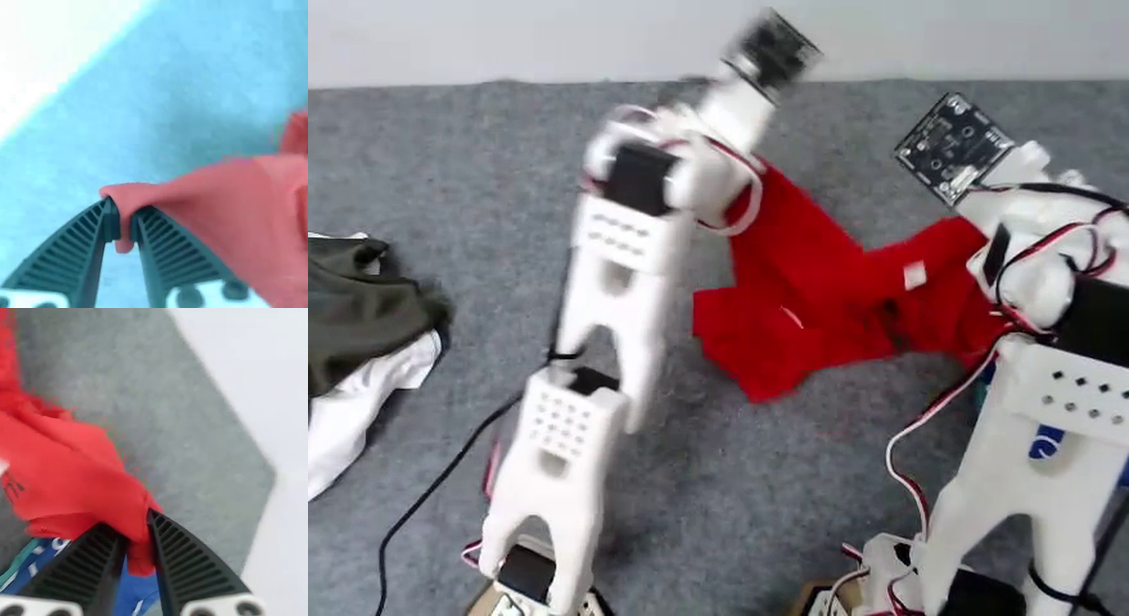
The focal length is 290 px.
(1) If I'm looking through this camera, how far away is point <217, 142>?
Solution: about 30.1cm
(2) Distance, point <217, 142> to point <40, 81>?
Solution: about 22.6cm
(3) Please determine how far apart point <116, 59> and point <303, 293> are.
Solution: about 30.1cm
